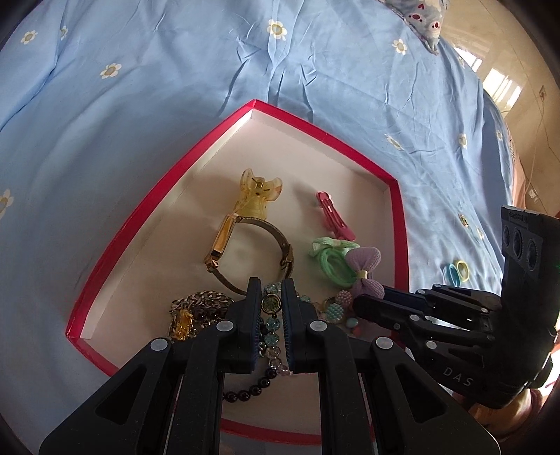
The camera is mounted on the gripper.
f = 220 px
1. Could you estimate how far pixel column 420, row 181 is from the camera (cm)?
It's about 29.2cm away.
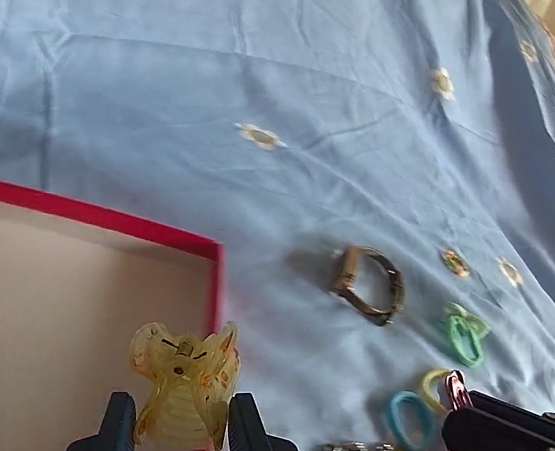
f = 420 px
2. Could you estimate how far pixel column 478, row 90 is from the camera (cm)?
It's about 62.0cm away.
